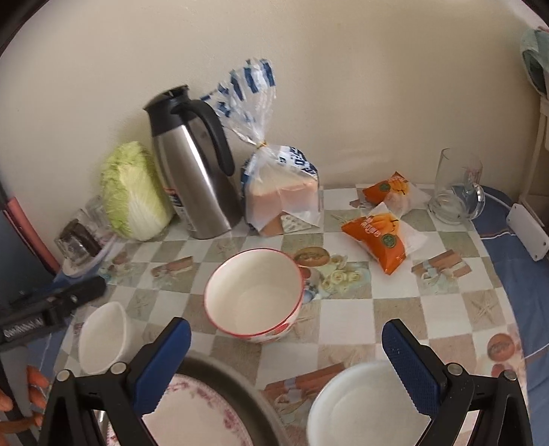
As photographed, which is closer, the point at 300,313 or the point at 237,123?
the point at 300,313

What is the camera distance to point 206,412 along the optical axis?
16.4 cm

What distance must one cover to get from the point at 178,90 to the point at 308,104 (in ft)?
0.75

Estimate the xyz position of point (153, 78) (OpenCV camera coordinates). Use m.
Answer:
(-0.258, -0.319, 0.373)

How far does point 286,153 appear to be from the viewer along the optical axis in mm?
343

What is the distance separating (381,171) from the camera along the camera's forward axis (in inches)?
17.42

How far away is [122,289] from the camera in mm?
373

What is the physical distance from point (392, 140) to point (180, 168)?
1.296 feet

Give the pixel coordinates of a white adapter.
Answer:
[528, 231]

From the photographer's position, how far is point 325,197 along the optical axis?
1.468ft

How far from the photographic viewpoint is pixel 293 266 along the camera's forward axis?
0.839ft

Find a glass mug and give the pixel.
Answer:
(457,185)

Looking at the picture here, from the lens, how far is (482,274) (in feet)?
0.77

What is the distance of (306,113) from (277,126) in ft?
0.20

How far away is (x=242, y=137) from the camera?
0.32 metres

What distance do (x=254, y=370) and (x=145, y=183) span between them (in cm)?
37.7

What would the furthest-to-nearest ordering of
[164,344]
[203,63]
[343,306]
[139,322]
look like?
[203,63] > [139,322] > [343,306] > [164,344]

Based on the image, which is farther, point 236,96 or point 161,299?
point 161,299

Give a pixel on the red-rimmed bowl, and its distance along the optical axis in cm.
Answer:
(253, 294), 30.8 cm

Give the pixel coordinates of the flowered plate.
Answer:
(205, 429)

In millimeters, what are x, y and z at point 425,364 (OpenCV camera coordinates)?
(55, 49, 58)
